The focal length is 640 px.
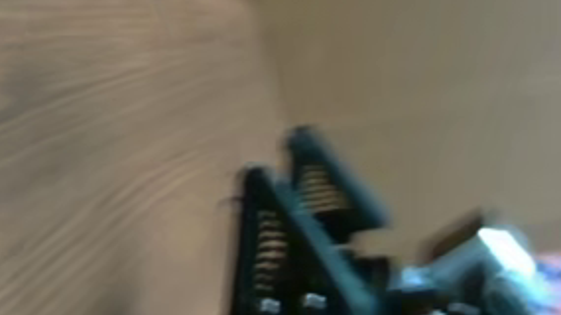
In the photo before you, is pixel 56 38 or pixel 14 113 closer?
pixel 14 113

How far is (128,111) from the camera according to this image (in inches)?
22.13

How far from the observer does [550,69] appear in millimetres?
818

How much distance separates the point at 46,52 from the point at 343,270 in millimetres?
295

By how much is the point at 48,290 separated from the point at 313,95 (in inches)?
22.03

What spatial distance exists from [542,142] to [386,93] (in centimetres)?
18.8

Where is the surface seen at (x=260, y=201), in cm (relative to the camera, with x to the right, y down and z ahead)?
(-1.1, 2.1, 30.7)

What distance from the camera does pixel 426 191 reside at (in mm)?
896

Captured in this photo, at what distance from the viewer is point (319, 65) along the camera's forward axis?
901 millimetres

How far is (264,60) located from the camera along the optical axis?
90.5 centimetres

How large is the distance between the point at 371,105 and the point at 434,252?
1.806ft

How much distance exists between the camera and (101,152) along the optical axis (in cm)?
51.2

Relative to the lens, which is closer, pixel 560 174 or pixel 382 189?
pixel 560 174

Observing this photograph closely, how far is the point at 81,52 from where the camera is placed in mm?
511

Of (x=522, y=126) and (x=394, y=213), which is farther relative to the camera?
(x=394, y=213)

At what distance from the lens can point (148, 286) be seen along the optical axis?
1.761 feet

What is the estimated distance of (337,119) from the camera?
910mm

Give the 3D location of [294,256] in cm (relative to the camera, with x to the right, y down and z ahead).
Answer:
(0.5, 4.6, 30.5)

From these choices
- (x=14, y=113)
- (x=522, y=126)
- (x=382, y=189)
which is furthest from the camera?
(x=382, y=189)

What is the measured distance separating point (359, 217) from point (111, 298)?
21.1 cm

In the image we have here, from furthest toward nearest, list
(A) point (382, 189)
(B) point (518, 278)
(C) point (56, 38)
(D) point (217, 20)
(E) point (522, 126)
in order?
(A) point (382, 189), (E) point (522, 126), (D) point (217, 20), (C) point (56, 38), (B) point (518, 278)

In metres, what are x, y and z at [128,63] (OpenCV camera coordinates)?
(-0.140, -0.087, 0.577)

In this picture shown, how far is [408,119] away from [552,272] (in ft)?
0.859
